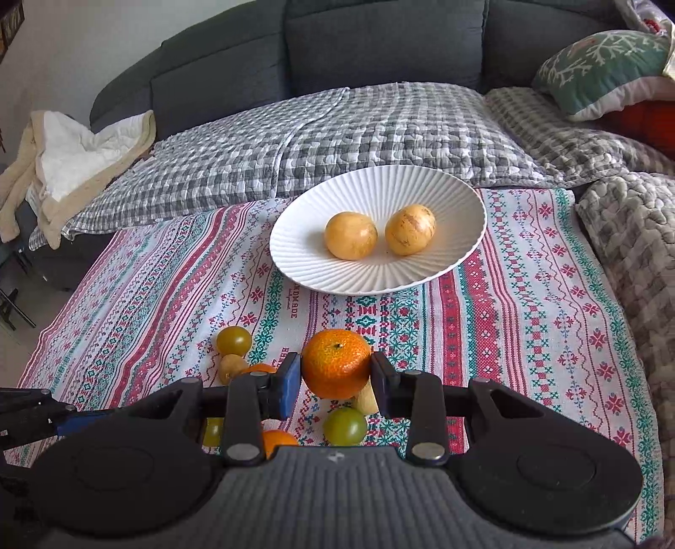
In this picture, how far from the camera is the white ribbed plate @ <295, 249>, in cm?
30.9 centimeters.

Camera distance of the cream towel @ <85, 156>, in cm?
90.4 centimeters.

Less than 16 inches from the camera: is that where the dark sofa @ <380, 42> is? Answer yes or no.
No.

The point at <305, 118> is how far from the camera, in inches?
21.6 inches.

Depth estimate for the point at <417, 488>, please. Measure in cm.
4.7 centimeters.

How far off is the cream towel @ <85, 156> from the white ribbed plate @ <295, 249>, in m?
1.261 meters.

